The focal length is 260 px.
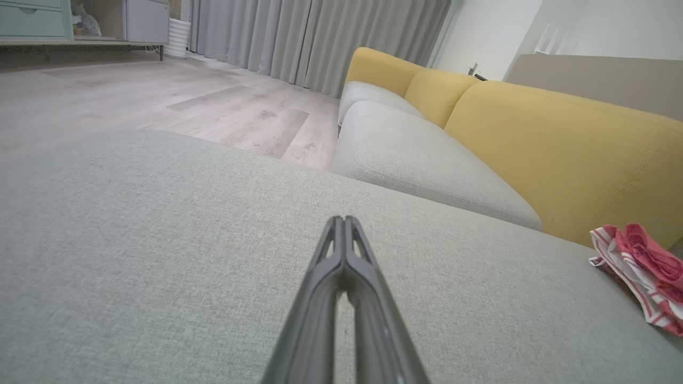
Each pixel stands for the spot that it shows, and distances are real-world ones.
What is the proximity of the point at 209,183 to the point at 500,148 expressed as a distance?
43.38 inches

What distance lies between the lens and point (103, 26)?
1797 millimetres

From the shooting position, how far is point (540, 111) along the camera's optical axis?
0.897 meters

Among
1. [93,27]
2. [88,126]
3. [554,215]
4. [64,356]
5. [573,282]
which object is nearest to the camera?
[64,356]

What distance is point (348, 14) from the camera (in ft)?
9.940

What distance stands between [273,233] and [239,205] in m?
0.054

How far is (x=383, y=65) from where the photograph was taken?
8.391 feet

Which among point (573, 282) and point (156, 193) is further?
point (573, 282)

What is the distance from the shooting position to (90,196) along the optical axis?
224mm

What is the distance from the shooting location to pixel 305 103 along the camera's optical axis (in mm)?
2582

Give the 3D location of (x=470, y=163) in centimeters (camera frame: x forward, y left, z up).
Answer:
(85.3, -42.6, 13.1)

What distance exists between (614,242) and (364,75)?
2649 millimetres

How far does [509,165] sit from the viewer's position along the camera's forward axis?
95.1 cm

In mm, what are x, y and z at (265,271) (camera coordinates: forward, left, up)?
(204, 59, -54)

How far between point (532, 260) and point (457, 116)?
1.327 m

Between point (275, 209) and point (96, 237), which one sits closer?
point (96, 237)

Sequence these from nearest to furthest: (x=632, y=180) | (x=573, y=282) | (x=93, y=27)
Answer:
1. (x=573, y=282)
2. (x=632, y=180)
3. (x=93, y=27)

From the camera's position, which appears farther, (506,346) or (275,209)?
(275,209)

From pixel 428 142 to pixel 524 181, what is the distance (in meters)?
0.341

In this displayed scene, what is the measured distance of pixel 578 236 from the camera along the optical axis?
665 millimetres

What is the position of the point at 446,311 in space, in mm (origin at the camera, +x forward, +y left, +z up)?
(221, -90, -93)

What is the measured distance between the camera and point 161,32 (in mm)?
2162

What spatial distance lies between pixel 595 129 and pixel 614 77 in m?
0.534
